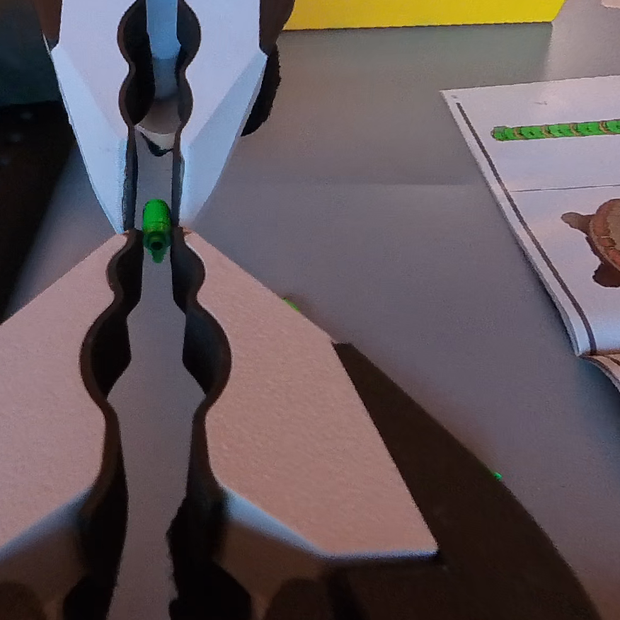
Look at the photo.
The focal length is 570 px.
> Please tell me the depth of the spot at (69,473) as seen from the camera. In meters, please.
0.069 m.
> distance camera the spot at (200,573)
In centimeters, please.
20.0 cm.
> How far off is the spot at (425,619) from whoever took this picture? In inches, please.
2.5 in.
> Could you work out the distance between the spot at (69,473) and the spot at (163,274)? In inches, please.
8.6 in.
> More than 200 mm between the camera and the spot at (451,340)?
Yes.
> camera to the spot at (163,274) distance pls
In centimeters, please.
27.8 cm.
